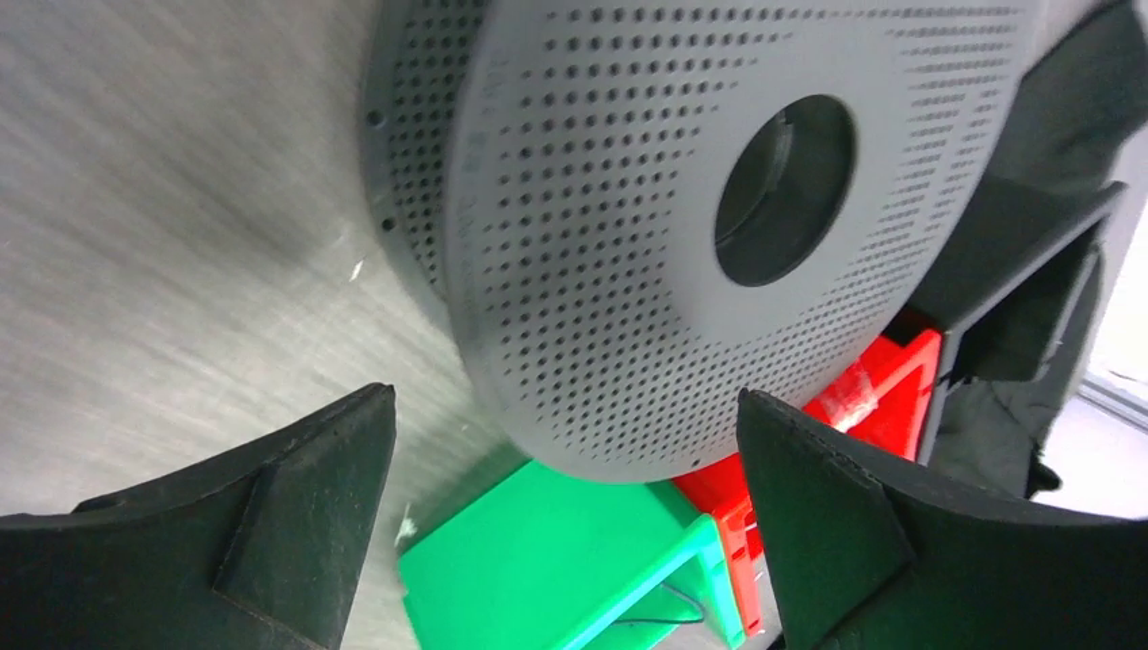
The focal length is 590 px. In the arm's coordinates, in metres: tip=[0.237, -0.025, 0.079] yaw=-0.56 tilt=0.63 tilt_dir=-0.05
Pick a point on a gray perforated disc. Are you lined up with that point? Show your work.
Gray perforated disc: at (609, 244)
Spot straight below the gripper: (564, 398)
Offset right in the image ≈ 0.011 m
Offset up in the image ≈ 0.041 m
Image right, in the arm's axes = (cos(yaw), sin(yaw)) = (cos(-0.56), sin(-0.56)) = (0.847, -0.531)
Image up, in the arm's axes = (-sin(yaw), cos(yaw)) = (0.531, 0.847)
Move = offset right · image right + offset up · image up = 0.011 · (0.847, -0.531) + 0.041 · (0.531, 0.847) = (0.031, 0.029) m
New position = tip + move = (0.237, -0.025) + (0.031, 0.029) = (0.268, 0.004) m
Distance to move = √(0.031² + 0.029²) = 0.042 m
Lined up (within 0.02 m)? 0.042 ≥ 0.02, so no
